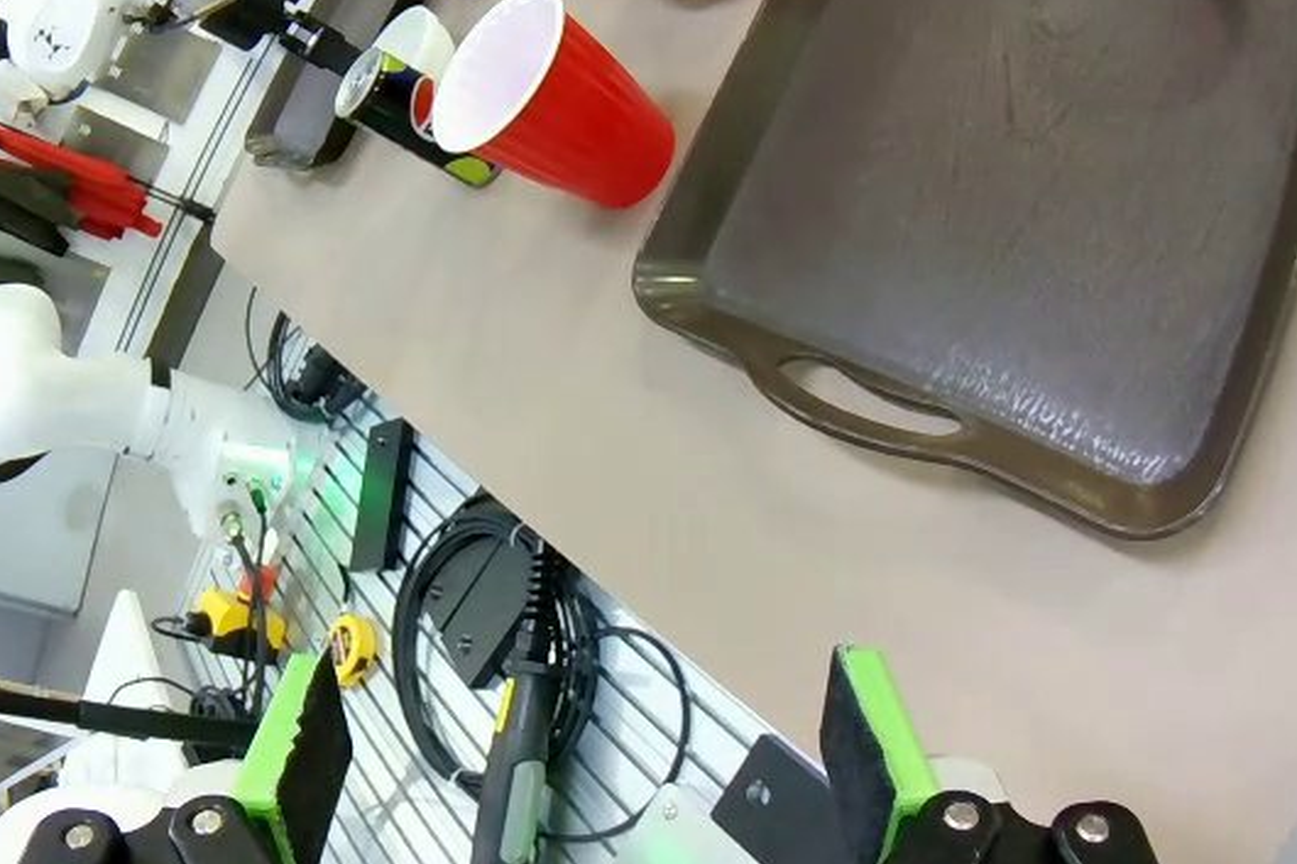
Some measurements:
The physical length of the cup at pixel (537, 96) comes to roughly one hundred twenty-eight millimetres.
Looking at the cup at pixel (537, 96) and the tray at pixel (997, 182), the one further back is the cup.
